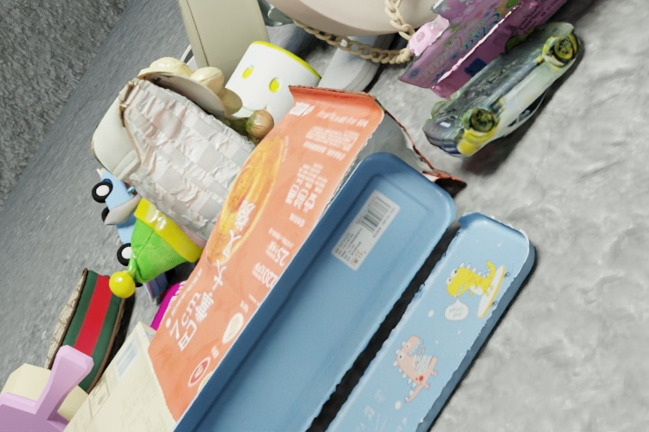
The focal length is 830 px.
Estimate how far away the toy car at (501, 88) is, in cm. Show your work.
Edge pixels: (435, 146), (578, 37)
Physical size ≈ 10.5 cm
Apparent size = √((578 - 435)² + (146 - 37)²) = 180 px
Distance from the camera = focal length × physical size / apparent size = 830 × 10.5 / 180 = 48.4 cm
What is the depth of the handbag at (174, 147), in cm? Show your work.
Edge pixels: (116, 96), (230, 190)
Physical size ≈ 12.1 cm
Apparent size = √((230 - 116)² + (190 - 96)²) = 148 px
Distance from the camera = focal length × physical size / apparent size = 830 × 12.1 / 148 = 67.9 cm
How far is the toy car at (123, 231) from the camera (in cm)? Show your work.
Edge pixels: (99, 167), (155, 301)
Physical size ≈ 14.9 cm
Apparent size = √((155 - 99)² + (301 - 167)²) = 145 px
Distance from the camera = focal length × physical size / apparent size = 830 × 14.9 / 145 = 85.3 cm
